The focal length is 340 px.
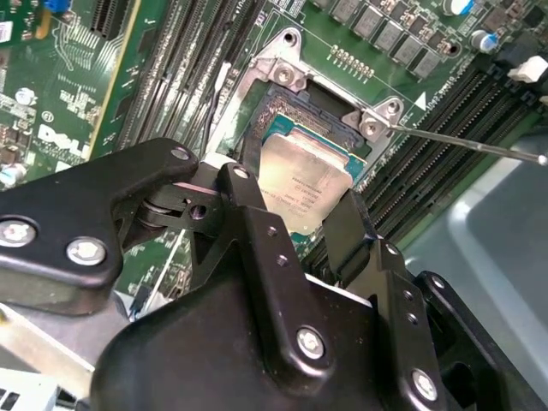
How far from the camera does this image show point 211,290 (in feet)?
0.229

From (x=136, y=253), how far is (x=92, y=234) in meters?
0.154

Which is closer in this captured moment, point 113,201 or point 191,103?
point 113,201

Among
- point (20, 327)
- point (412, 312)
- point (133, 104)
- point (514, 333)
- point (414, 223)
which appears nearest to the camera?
point (20, 327)

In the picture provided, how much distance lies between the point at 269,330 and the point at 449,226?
0.152 meters

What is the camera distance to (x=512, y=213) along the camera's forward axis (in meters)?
0.155

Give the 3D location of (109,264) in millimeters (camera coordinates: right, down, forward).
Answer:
(-30, 11, 62)

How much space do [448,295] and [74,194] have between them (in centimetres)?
11.1

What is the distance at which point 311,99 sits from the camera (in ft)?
0.504

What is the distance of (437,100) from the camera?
153mm

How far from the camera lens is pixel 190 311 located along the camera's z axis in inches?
2.48

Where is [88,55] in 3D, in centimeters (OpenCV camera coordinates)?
(-8.0, -6.5, 14.6)

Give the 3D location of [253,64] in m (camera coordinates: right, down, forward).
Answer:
(-0.008, -0.060, 0.145)

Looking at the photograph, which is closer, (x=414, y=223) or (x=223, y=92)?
(x=223, y=92)

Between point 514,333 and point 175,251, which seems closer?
point 514,333

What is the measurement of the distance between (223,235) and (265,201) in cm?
5.9

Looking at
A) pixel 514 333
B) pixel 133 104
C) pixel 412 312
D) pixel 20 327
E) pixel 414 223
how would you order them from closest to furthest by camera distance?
1. pixel 20 327
2. pixel 412 312
3. pixel 514 333
4. pixel 133 104
5. pixel 414 223

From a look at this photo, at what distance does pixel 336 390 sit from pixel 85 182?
0.225ft

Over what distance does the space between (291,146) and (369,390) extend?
0.095 meters

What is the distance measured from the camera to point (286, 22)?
0.137m

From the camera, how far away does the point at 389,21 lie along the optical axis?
0.430 ft

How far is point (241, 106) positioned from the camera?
15.6 centimetres

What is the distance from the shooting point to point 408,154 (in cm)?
16.5
